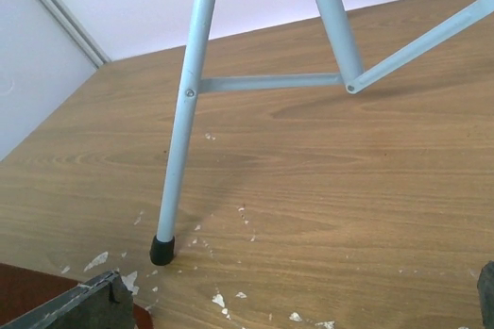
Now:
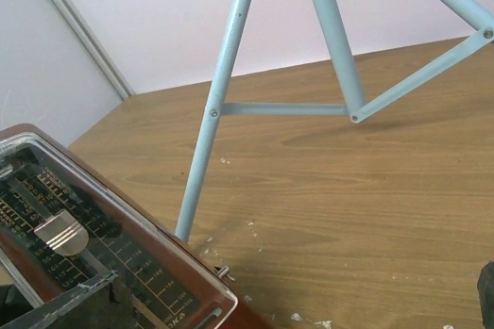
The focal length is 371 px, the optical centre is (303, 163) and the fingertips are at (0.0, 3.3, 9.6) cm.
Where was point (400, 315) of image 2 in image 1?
[409, 315]
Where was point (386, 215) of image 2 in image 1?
[390, 198]
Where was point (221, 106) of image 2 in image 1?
[198, 84]
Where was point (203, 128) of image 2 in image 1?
[179, 111]
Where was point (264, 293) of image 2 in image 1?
[259, 290]
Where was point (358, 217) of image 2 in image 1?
[358, 200]
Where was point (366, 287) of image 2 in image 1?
[370, 282]
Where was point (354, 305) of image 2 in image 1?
[358, 304]
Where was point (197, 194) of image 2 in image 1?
[179, 183]
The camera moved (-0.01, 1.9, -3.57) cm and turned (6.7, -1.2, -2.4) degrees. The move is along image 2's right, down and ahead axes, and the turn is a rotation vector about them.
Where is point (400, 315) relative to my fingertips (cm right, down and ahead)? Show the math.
In image 1: (409, 315)
Lens distortion: small
Corrected for the turn = (409, 315) rotated by (-6.7, 1.2, 2.4) degrees = (416, 375)
Disparity in y = 375 - 315 = 60 px
Pixels from centre = 375 - 163 = 212 px
Depth = (focal length * move down - pixels from centre * move ahead) / disparity = (371 * 1.9 - 212 * (-3.57)) / 60 = (704.9 - (-756.84)) / 60 = 1461.74 / 60 = 24.4 cm
Right of the camera = (x - centre x) * depth / focal length = (400 - 303) * 24.4 / 371 = 6.4 cm
Down from the camera = (y - centre y) * depth / focal length = (315 - 163) * 24.4 / 371 = 10.0 cm
Offset = (right, down, depth) - fingertips = (6.4, 10.0, 24.4) - (0.0, 3.3, 9.6) = (6.4, 6.7, 14.8) cm
Between the fingers? no
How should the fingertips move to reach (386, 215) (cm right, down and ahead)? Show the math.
In image 1: (390, 198)
Lens distortion: small
Corrected for the turn = (390, 198) rotated by (-6.7, 1.2, 2.4) degrees = (397, 247)
Disparity in y = 247 - 215 = 32 px
Pixels from centre = 247 - 163 = 84 px
Depth = (focal length * move down - pixels from centre * move ahead) / disparity = (371 * 1.9 - 84 * (-3.57)) / 32 = (704.9 - (-299.88)) / 32 = 1004.78 / 32 = 31.4 cm
Right of the camera = (x - centre x) * depth / focal length = (386 - 303) * 31.4 / 371 = 7.0 cm
Down from the camera = (y - centre y) * depth / focal length = (215 - 163) * 31.4 / 371 = 4.4 cm
Offset = (right, down, depth) - fingertips = (7.0, 4.4, 31.4) - (0.0, 3.3, 9.6) = (7.0, 1.1, 21.8) cm
Between the fingers? no
